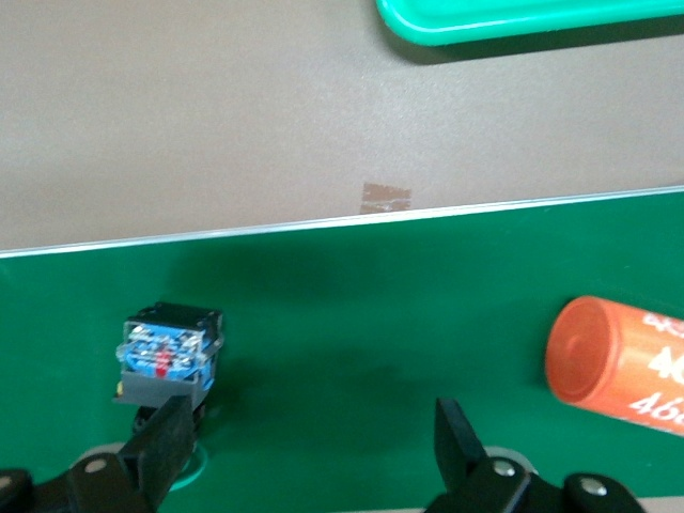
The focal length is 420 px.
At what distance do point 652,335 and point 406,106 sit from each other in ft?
0.548

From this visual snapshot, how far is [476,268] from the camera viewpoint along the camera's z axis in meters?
0.184

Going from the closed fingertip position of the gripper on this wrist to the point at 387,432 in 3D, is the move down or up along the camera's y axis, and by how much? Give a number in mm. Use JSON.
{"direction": "down", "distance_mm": 25}

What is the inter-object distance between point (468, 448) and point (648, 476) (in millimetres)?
149

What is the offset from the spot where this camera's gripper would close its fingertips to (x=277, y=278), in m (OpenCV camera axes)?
(-0.020, -0.050, 0.026)

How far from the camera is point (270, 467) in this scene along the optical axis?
0.677 feet

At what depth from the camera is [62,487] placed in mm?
100

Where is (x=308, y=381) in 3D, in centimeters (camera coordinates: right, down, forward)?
(-1.7, 5.9, 19.8)

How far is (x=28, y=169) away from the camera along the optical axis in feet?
0.849

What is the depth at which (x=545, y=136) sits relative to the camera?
241 millimetres

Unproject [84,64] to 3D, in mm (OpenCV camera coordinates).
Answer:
(-156, -116, 246)

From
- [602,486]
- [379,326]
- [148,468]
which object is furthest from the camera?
[379,326]

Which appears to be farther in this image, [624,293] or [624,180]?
[624,180]

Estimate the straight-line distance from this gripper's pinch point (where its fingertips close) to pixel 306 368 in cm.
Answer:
3.5

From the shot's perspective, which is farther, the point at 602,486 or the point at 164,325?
the point at 164,325

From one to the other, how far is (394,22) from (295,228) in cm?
12.0

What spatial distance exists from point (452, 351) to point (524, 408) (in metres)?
0.045

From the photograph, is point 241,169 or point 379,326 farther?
point 241,169

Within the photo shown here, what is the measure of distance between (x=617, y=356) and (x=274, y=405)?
14.9cm

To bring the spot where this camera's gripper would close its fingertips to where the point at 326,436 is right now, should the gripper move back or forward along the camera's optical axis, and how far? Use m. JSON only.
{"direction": "forward", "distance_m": 0.038}

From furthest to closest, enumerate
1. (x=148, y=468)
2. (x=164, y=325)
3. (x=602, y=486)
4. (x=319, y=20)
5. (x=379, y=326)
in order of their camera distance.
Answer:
1. (x=319, y=20)
2. (x=379, y=326)
3. (x=164, y=325)
4. (x=148, y=468)
5. (x=602, y=486)

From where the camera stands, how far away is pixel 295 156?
25.0cm

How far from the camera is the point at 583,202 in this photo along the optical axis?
0.177 meters

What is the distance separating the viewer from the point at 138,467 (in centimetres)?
11.3

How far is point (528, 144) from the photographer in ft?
0.795

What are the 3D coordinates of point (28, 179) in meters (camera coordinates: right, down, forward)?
(-0.201, -0.050, 0.260)

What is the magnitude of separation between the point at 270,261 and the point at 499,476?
124 mm
